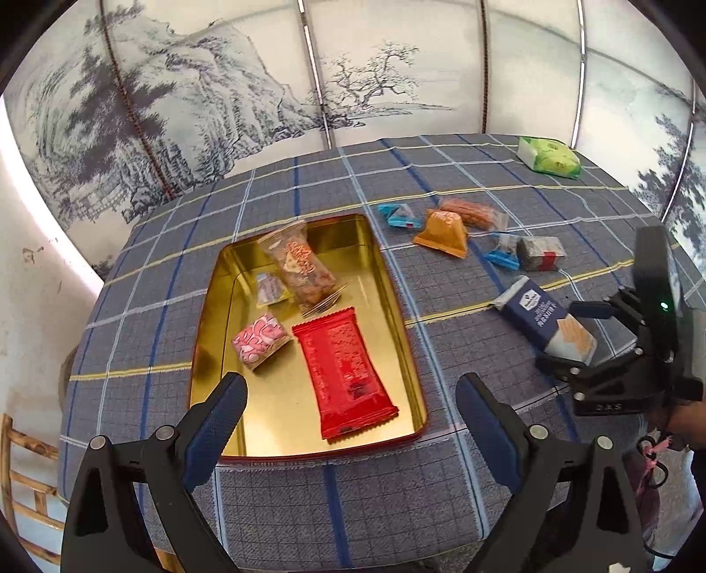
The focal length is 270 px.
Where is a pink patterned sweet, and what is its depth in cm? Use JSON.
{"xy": [263, 340], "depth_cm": 23.1}
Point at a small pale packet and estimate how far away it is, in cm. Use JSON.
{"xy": [269, 289], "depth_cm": 27.5}
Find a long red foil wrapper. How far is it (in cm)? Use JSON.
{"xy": [344, 375], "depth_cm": 21.3}
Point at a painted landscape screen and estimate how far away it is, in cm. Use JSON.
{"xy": [221, 88], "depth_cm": 46.5}
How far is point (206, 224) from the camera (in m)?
0.434
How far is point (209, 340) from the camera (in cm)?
23.0
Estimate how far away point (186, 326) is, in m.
0.289
